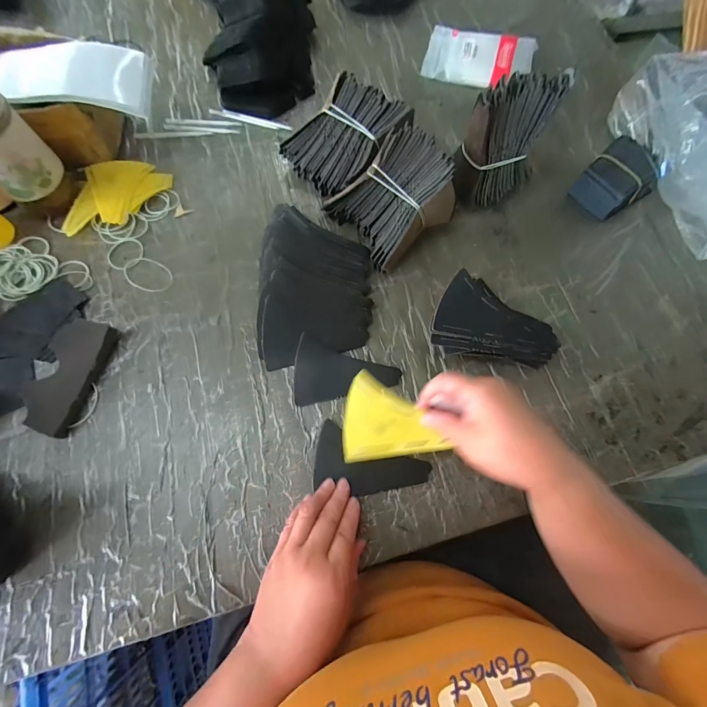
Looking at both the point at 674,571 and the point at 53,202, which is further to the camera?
the point at 53,202

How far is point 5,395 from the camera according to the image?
36.9 cm

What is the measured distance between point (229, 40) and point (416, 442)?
62.9 centimetres

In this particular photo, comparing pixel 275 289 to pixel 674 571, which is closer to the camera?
pixel 674 571

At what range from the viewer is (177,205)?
466mm

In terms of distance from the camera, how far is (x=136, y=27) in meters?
0.56

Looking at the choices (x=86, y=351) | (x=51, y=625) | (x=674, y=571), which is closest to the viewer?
(x=674, y=571)

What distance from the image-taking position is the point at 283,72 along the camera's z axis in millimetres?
517

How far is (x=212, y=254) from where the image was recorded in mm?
445

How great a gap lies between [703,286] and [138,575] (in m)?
0.75

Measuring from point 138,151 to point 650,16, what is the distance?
36.03 inches

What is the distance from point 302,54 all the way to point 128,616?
2.504 ft

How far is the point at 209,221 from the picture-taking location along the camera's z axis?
462 millimetres

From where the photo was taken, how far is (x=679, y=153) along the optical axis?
38.9cm

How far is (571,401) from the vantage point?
1.295 ft

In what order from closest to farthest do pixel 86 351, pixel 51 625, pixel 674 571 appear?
1. pixel 674 571
2. pixel 51 625
3. pixel 86 351

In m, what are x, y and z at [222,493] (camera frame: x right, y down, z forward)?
(-0.137, 0.146, 0.351)

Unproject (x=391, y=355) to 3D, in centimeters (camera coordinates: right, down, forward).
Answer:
(4.6, 0.3, 41.0)

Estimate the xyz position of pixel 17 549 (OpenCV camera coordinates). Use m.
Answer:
(-0.325, 0.189, 0.326)

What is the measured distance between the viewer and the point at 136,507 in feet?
1.13

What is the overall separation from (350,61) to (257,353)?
0.53m

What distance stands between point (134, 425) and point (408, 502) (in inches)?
12.23
